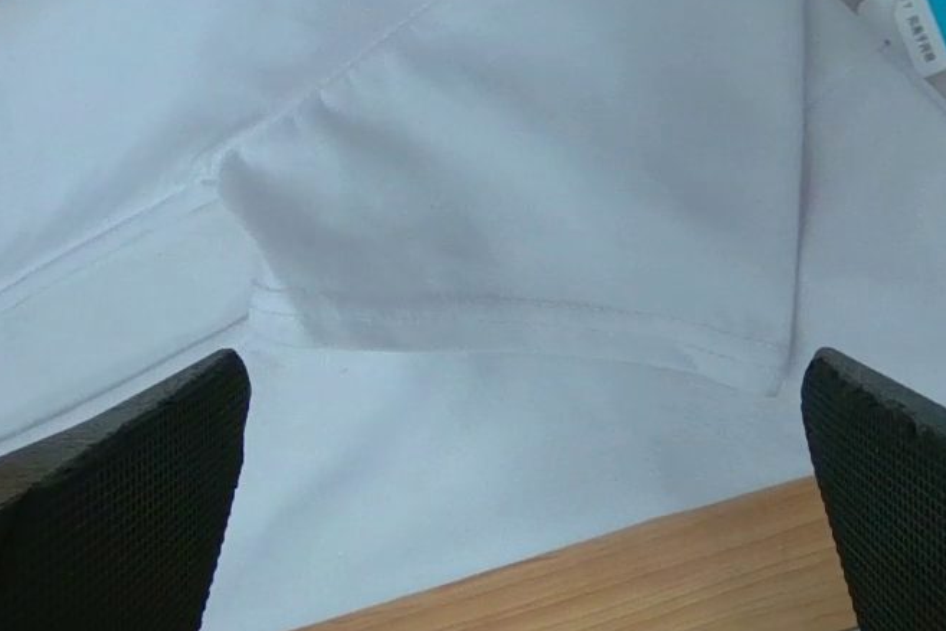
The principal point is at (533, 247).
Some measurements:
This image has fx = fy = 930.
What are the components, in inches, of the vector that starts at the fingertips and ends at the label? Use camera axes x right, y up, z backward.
(3.9, 2.9, -3.2)
